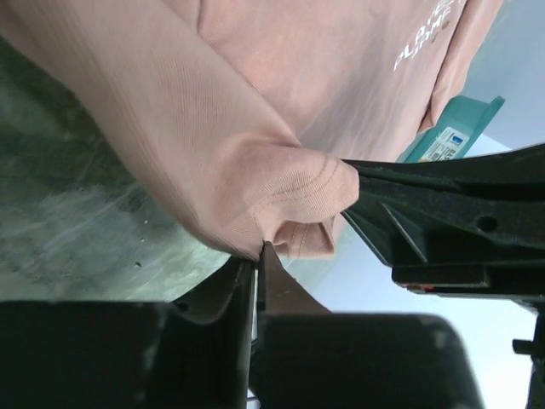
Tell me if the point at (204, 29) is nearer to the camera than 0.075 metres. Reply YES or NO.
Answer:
NO.
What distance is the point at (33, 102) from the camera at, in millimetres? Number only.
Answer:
74
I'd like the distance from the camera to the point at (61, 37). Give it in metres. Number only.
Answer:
0.063
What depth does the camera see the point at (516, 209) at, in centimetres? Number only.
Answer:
14.0
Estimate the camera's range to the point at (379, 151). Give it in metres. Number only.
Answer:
0.399
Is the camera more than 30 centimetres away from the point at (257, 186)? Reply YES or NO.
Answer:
NO.
